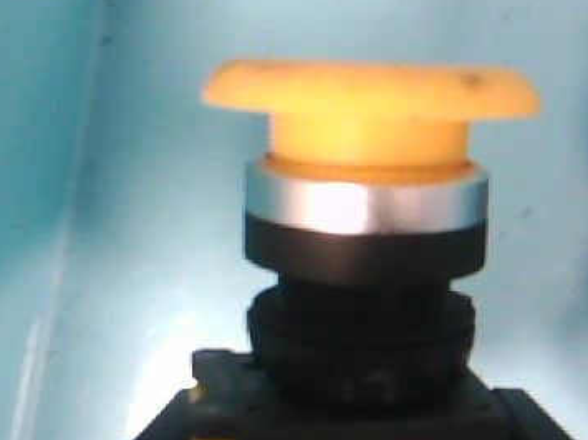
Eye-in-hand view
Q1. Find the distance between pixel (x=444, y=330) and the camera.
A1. 9.4 centimeters

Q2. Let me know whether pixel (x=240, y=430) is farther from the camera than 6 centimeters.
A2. yes

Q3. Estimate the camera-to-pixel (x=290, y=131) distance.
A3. 9.2 centimeters

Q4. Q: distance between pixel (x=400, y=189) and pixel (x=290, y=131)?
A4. 1.4 centimeters

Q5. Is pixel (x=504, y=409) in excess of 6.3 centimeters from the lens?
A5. yes

